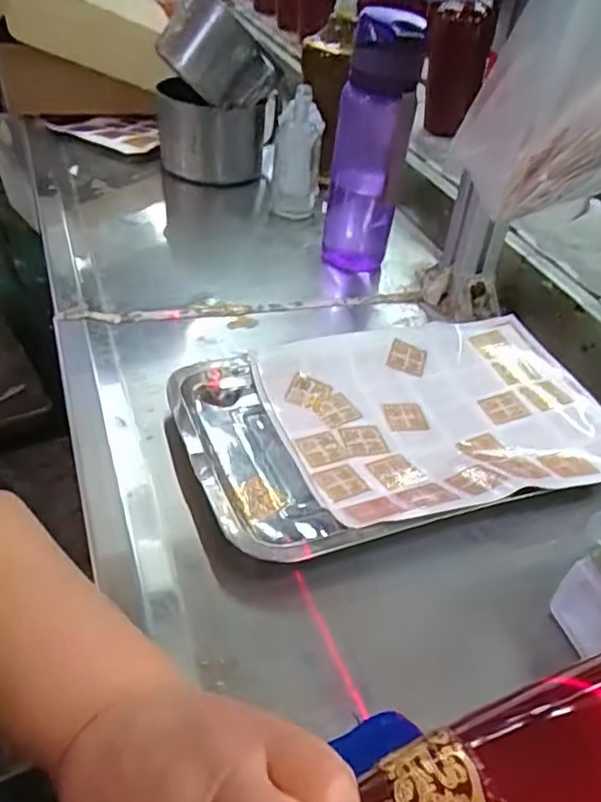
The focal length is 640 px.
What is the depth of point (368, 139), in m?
0.606
